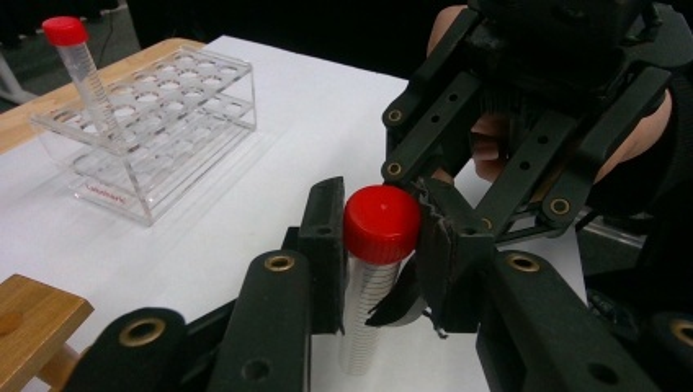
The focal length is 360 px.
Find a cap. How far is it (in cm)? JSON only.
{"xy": [381, 209], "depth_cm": 9.7}
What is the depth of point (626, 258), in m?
1.20
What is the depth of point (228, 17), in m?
1.15
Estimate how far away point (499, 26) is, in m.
0.13
